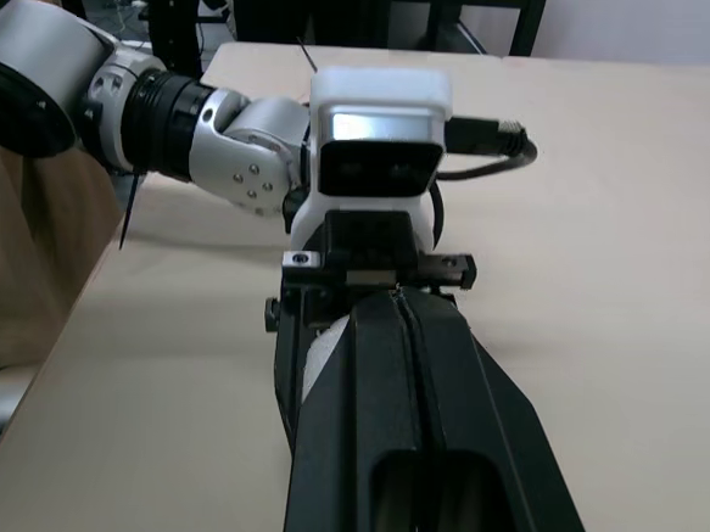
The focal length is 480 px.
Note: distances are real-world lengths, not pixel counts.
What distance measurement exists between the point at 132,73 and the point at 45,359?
0.504ft

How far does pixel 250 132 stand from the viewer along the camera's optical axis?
245mm

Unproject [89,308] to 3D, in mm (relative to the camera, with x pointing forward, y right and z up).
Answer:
(259, -146, -23)

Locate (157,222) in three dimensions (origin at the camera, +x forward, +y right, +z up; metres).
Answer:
(0.326, -0.135, 0.030)

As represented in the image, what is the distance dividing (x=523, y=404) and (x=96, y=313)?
252 mm

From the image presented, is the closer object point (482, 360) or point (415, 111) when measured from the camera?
point (482, 360)

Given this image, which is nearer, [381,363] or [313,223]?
[381,363]

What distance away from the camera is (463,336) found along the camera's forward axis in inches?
2.84

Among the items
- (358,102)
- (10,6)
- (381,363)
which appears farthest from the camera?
(10,6)

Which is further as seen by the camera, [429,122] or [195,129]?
[195,129]

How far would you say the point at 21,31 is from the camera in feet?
0.77

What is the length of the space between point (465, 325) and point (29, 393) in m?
0.22

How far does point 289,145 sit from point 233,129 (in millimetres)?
32

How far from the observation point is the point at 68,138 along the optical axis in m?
0.25

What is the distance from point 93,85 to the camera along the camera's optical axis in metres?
0.25

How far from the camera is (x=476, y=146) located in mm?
166

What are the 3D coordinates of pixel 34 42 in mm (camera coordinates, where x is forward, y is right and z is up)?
(235, -159, 112)

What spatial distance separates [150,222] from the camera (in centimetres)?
32.6

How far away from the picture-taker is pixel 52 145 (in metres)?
0.25

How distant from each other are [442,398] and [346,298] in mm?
115

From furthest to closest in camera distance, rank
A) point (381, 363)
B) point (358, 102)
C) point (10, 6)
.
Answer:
point (10, 6), point (358, 102), point (381, 363)

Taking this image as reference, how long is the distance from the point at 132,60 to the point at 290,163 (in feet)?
0.35

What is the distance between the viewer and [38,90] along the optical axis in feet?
0.76
